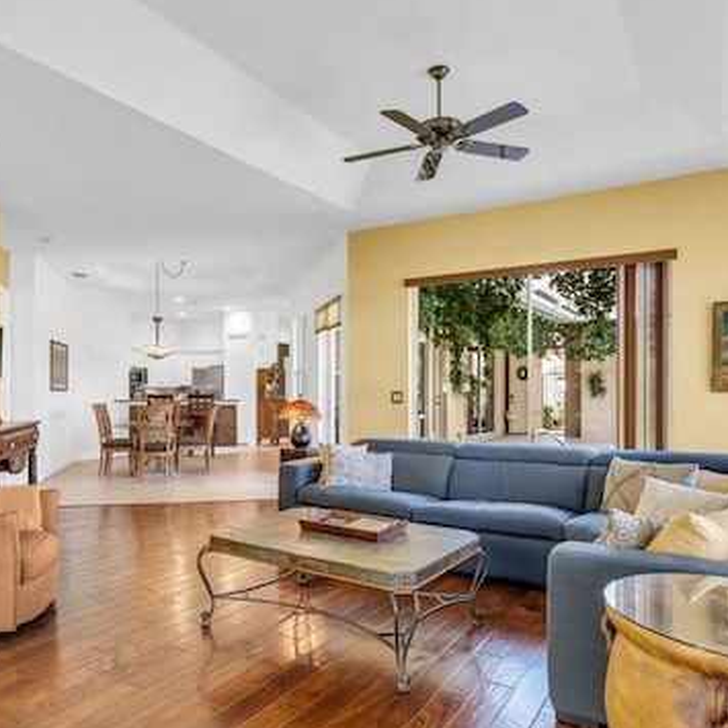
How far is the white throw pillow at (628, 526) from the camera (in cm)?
251.8
